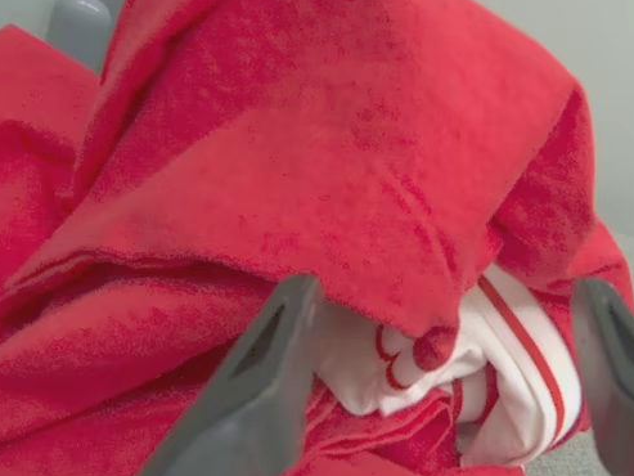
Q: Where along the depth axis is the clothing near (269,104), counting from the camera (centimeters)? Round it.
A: 14
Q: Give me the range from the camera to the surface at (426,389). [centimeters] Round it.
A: 14
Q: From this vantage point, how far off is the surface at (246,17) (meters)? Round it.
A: 0.14
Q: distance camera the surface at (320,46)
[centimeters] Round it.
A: 14
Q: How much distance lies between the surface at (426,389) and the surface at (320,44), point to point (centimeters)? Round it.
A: 8
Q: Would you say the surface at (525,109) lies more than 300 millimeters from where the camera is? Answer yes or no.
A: No
